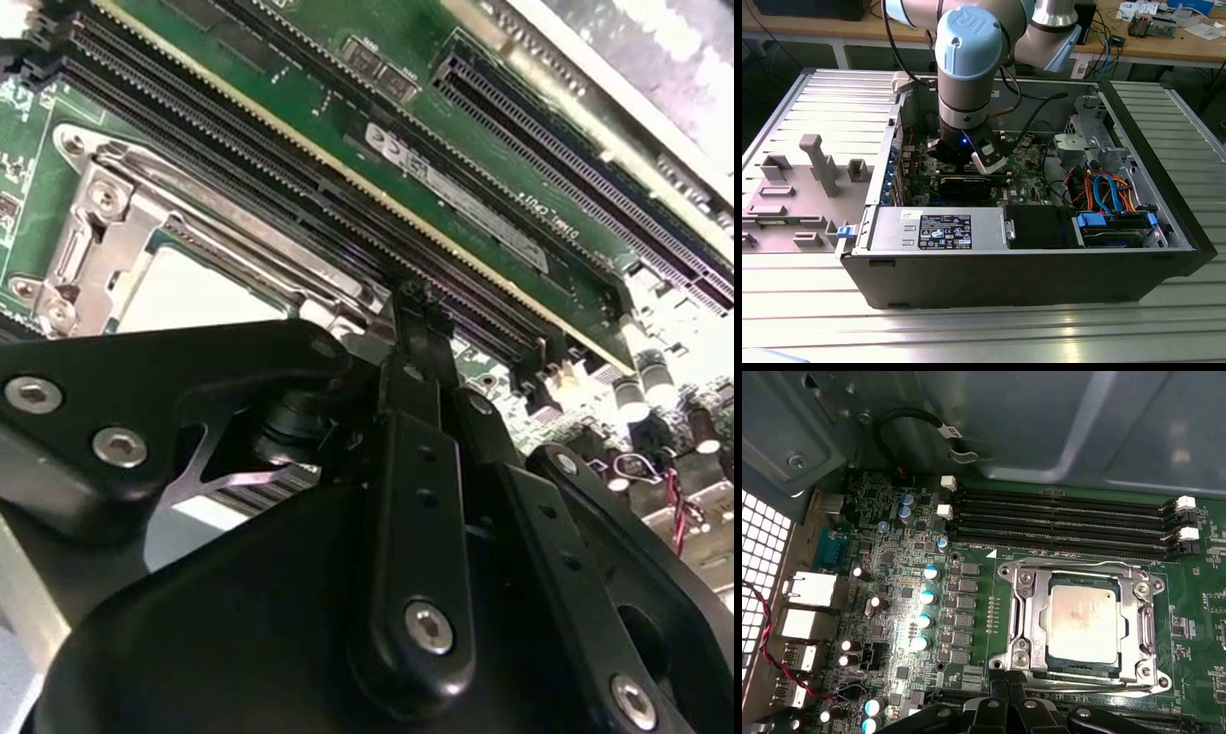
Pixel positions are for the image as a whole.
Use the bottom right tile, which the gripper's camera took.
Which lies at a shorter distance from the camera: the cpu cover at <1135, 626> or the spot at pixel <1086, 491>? the cpu cover at <1135, 626>
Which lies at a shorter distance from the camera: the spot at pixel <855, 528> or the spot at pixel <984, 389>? the spot at pixel <984, 389>
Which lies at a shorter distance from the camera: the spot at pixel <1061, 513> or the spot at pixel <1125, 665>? the spot at pixel <1125, 665>
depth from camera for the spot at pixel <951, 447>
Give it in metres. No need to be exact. ~0.18 m
